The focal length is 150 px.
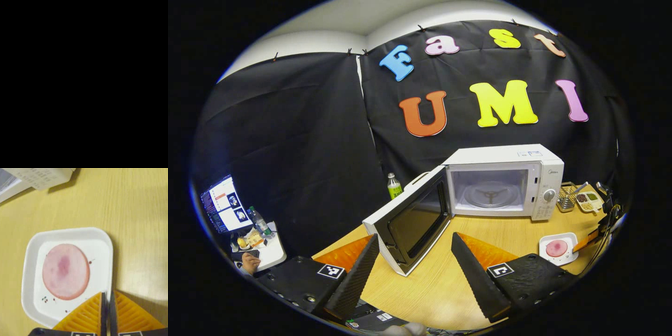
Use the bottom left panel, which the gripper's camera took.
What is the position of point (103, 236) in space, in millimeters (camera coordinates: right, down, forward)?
(22, -20, 157)

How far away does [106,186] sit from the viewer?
7.38 inches

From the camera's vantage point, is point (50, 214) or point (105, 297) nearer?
point (105, 297)

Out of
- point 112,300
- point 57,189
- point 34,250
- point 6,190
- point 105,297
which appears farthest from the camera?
point 6,190

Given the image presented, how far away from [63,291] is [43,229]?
0.129 m

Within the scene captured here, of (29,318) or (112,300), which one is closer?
(112,300)

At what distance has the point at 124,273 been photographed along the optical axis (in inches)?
5.90

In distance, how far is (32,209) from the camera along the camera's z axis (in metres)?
0.280

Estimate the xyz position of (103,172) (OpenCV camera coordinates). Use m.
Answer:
(0.029, -0.148, 0.196)

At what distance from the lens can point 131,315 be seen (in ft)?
0.327

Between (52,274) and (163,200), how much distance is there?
18.2cm

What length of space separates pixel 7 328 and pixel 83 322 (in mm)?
303

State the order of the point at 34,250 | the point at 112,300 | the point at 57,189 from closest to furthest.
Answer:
the point at 112,300 < the point at 34,250 < the point at 57,189

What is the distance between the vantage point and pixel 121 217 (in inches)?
6.49

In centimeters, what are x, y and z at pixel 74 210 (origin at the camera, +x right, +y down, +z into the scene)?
(-1.7, -7.3, 21.2)

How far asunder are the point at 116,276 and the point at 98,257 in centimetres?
3.3

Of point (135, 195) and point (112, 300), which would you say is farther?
point (135, 195)

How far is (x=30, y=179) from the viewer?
0.207 meters

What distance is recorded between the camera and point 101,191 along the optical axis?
19.0 cm

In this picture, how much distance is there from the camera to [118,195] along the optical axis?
0.568 ft

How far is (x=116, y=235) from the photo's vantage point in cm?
16.4

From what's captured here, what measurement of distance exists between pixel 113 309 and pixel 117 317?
1.3 cm

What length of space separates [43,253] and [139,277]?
0.149 metres
